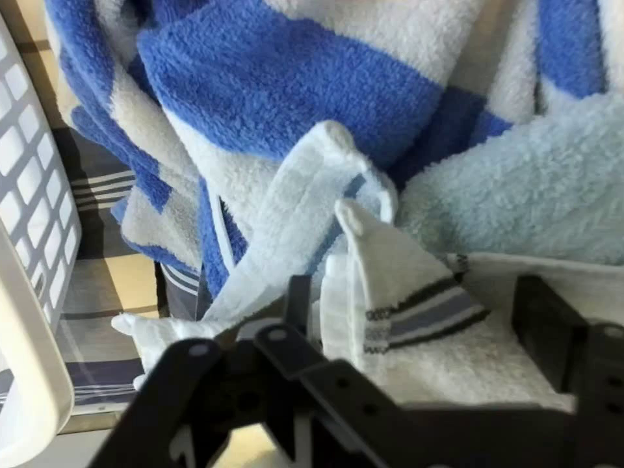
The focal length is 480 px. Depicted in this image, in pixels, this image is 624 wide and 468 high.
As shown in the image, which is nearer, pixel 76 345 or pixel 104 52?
pixel 104 52

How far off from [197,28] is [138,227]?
9.16 inches

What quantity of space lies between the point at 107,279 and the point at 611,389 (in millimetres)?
585

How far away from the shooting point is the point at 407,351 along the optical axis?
15.0 centimetres

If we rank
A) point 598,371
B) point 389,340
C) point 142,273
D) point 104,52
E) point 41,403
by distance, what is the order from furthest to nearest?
point 142,273 → point 41,403 → point 104,52 → point 389,340 → point 598,371

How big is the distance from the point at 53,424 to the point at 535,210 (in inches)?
15.36

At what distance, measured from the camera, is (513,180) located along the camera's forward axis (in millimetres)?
154

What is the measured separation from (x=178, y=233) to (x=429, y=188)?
0.814ft

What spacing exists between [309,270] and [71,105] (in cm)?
34.4

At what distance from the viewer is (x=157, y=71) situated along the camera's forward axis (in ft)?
0.673

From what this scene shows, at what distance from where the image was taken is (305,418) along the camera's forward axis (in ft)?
0.321

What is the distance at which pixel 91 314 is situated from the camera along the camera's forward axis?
61.4 cm

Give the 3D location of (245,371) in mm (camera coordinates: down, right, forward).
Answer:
(33, -16, 114)

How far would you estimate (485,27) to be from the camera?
180 millimetres

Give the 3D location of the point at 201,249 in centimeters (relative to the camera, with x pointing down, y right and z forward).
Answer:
(0.9, -6.2, 27.0)

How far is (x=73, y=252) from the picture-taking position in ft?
1.729

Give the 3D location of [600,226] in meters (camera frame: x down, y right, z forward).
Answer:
(-0.002, 0.093, 0.151)

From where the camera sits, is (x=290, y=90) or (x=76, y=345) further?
(x=76, y=345)

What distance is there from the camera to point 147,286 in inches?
23.51

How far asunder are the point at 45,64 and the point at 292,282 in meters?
0.439

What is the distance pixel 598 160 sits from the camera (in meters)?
0.148

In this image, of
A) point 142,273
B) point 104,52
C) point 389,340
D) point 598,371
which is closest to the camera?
point 598,371
